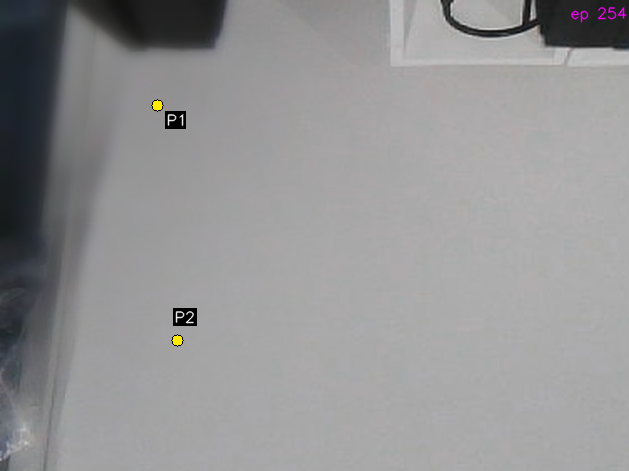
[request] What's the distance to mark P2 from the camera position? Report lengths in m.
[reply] The camera is 0.744 meters from mark P2.
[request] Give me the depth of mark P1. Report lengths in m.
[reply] Looks like 0.805 meters.
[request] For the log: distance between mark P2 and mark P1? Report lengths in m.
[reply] About 0.228 meters, straight-line.
